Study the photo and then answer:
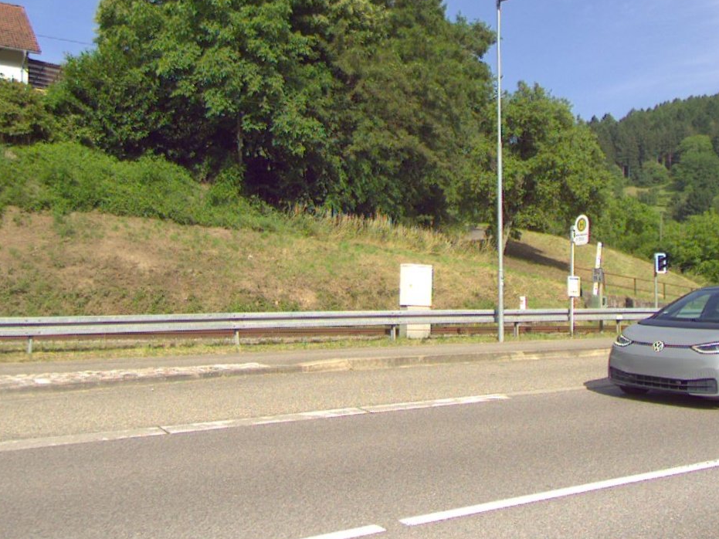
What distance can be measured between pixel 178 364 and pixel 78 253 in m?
14.1

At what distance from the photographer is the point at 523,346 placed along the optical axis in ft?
52.4

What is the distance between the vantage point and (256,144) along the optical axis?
104ft

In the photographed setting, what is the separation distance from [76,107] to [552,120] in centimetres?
2333

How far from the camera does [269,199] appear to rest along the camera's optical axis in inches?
1389

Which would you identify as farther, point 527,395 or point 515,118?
point 515,118

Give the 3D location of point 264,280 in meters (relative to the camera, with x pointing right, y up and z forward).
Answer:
(-3.35, -0.39, 26.43)

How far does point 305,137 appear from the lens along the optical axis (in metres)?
34.9

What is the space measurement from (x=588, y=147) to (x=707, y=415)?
1312 inches

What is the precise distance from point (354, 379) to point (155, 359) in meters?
3.34

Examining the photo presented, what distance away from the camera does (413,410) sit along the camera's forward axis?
8.55m

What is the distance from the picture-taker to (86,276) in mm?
23327

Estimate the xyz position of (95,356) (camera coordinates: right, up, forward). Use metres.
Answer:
(-4.36, -1.37, 12.20)

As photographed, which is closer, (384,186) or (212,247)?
(212,247)

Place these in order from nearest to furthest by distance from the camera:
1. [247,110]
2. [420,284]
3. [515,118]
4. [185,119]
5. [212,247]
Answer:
[420,284] < [212,247] < [247,110] < [185,119] < [515,118]

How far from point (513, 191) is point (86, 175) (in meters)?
22.4

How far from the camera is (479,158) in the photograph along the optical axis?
40.5 meters

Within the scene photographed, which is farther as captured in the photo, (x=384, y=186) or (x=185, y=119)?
(x=384, y=186)

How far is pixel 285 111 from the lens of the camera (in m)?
30.6

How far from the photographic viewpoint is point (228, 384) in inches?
401

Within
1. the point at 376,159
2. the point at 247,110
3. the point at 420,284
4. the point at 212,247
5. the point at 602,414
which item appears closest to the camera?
the point at 602,414

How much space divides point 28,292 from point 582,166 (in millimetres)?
27337

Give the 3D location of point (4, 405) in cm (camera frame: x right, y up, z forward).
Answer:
(-389, -143, 802)
